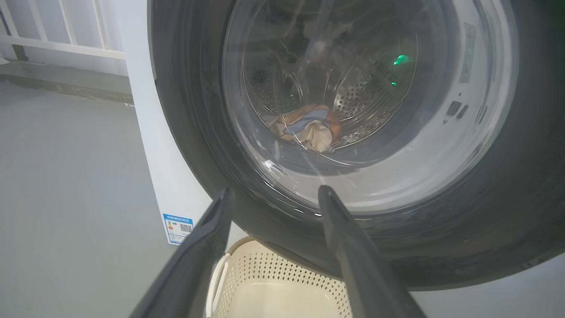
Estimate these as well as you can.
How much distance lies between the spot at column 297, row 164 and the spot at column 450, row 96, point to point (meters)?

Approximately 0.246 meters.

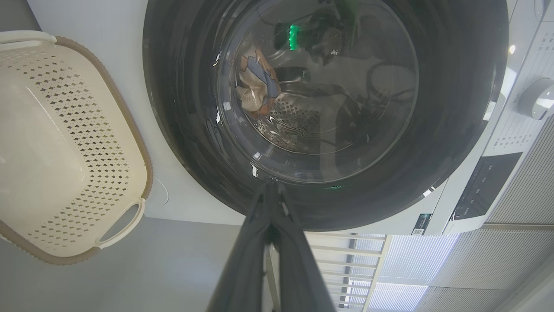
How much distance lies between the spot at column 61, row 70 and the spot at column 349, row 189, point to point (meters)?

Approximately 0.486 meters.

